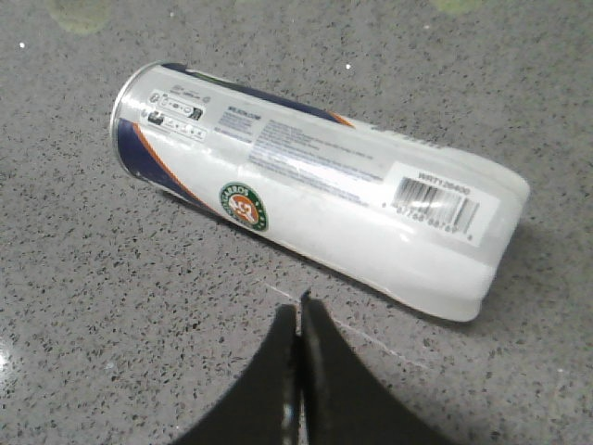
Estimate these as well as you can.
How far is pixel (384, 215) from me, looking through this camera? (in meters)
=> 0.192
How far is pixel (288, 51) from me, looking through this camera? (in meters)
=> 0.371
How far is pixel (90, 297) from me, looking through this camera? (in meters)
=> 0.262
How far is pixel (467, 76) from me, looking through this camera? (in meters)
=> 0.325
How far is pixel (399, 321) from me, looking through this camera? (in meters)
=> 0.229
How far is pixel (100, 168) from me, looking through this camera? (in meters)
=> 0.322
